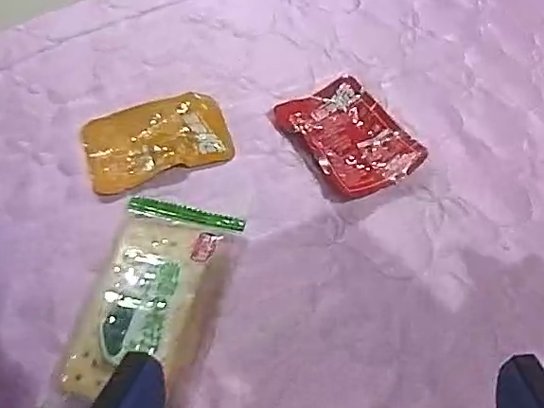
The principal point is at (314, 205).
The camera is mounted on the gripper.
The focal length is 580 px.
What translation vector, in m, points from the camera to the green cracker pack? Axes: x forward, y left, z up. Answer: (0.261, 0.086, -0.045)
